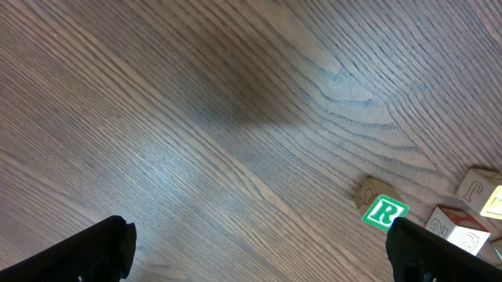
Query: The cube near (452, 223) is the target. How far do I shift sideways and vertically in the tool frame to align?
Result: Right by 17.7 cm / down by 9.0 cm
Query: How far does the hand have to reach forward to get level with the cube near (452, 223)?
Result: 9.7 cm
